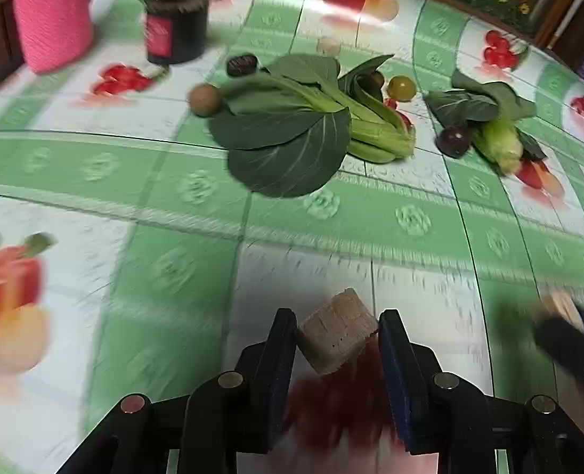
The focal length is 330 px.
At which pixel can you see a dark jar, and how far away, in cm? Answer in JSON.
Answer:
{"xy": [176, 27], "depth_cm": 21.6}

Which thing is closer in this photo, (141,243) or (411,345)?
(411,345)

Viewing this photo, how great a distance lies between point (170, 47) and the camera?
0.23m

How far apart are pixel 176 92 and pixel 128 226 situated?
122 millimetres

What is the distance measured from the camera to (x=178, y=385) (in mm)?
121

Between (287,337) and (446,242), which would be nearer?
(287,337)

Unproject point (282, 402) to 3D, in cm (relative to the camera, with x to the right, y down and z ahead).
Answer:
(-0.4, 4.6, 8.3)

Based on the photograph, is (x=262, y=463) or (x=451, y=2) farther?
(x=451, y=2)

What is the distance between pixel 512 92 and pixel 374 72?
14.6cm

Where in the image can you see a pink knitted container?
(55, 17)

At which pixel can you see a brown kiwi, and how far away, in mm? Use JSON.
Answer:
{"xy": [204, 99], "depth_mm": 198}

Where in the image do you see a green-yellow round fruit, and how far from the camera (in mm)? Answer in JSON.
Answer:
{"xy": [402, 87], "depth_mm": 255}

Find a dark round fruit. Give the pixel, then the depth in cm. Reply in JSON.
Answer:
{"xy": [240, 65], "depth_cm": 23.3}

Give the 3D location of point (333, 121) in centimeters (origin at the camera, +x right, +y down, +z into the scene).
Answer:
(2.2, -6.5, 17.7)

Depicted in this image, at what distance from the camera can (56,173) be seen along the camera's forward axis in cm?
16.7

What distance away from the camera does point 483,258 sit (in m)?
0.18

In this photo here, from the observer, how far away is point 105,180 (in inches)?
6.71

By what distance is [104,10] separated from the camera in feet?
0.98

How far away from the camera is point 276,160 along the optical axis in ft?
0.61

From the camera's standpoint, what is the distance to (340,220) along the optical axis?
180 mm

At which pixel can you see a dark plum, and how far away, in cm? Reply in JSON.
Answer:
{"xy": [453, 140], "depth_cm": 22.4}

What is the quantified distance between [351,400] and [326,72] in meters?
0.21

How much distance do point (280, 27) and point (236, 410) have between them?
36.2 cm
